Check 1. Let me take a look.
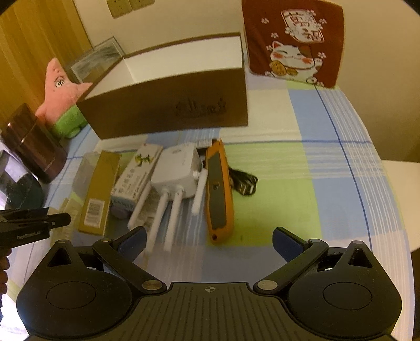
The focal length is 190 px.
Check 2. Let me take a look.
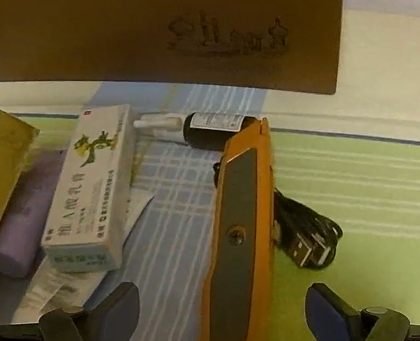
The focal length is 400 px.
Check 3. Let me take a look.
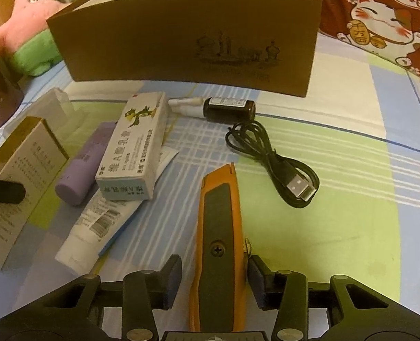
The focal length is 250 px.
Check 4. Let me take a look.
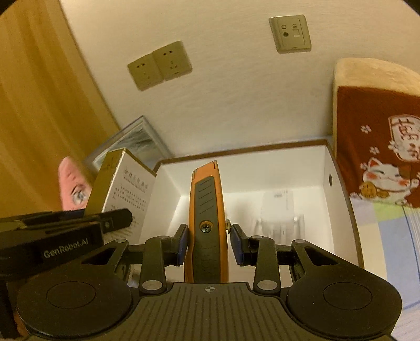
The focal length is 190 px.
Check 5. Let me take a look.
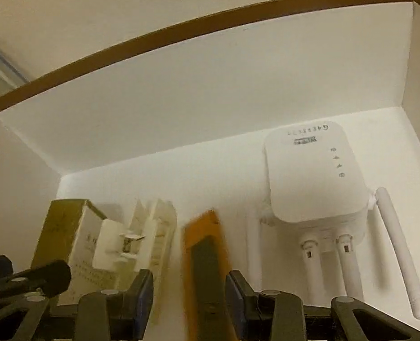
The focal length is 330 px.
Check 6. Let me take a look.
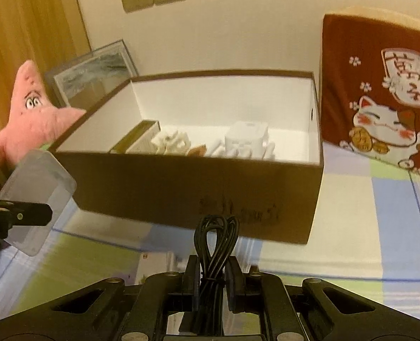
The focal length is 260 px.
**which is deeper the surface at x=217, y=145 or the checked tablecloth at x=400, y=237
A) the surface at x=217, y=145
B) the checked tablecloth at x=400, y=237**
A

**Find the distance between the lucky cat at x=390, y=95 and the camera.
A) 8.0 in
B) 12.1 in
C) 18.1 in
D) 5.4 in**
B

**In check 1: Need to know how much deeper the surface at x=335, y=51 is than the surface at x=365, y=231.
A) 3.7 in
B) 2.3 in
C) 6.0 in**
A

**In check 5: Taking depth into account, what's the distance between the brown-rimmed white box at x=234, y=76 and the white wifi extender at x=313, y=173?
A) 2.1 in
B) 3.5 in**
B

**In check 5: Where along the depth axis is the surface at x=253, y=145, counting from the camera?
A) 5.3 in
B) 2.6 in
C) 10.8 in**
C

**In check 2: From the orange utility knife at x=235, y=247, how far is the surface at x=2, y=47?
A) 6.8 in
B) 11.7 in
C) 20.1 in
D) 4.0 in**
B

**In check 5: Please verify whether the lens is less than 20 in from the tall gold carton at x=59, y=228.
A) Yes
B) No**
A

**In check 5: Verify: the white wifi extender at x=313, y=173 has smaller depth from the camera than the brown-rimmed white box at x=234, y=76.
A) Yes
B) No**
A

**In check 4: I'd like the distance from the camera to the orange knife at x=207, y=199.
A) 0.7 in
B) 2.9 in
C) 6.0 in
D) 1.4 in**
C

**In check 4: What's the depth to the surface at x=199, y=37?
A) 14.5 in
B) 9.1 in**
A

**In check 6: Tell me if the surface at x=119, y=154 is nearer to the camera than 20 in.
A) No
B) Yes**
B

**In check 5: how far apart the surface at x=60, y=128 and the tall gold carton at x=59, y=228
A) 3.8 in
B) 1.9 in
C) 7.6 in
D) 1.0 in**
A

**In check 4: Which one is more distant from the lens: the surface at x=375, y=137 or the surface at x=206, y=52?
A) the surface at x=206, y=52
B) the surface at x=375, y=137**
A

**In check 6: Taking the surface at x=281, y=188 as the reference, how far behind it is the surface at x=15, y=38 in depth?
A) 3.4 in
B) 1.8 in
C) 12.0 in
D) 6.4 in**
D

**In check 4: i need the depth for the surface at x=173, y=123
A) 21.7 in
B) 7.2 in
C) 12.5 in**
A

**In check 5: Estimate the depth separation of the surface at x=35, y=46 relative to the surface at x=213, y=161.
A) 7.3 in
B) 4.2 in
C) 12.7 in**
B

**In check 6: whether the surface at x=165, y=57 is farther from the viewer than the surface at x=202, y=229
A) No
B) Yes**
B

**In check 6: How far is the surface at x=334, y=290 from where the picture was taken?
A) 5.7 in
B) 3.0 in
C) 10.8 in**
B

